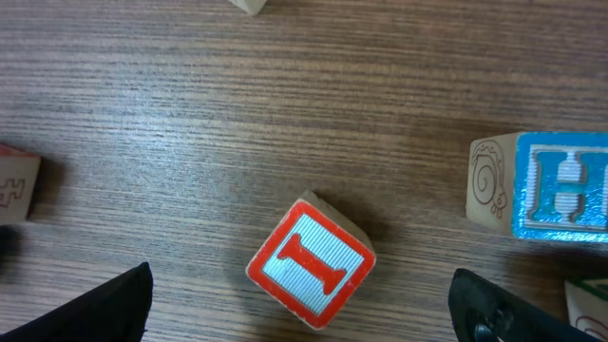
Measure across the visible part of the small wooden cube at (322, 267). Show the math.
Real size ≈ 3.0 cm
Edge pixels: (274, 230), (353, 291)
Apparent size = √((353 - 274)² + (291 - 230)²) = 100 px
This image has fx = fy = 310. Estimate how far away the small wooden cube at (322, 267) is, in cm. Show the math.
Depth = focal length × real size / apparent size = 310 × 3.0 / 100 = 9.3 cm
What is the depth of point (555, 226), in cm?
8.5
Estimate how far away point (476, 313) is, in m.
0.081
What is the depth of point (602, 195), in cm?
8.4
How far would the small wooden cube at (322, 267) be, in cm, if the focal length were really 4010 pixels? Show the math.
Depth = focal length × real size / apparent size = 4010 × 3.0 / 100 = 120.3 cm
